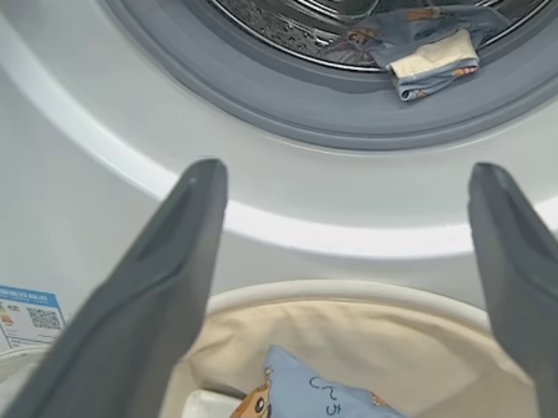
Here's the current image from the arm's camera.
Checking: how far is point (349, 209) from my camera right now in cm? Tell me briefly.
43.9 centimeters.
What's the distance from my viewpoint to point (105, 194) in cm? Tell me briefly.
44.9 centimeters or so.
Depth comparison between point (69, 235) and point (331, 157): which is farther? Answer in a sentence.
Point (69, 235) is more distant.
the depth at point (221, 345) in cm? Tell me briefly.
Maybe 46.7 centimeters.
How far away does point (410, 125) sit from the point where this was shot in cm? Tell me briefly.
Estimated at 38.3 centimeters.
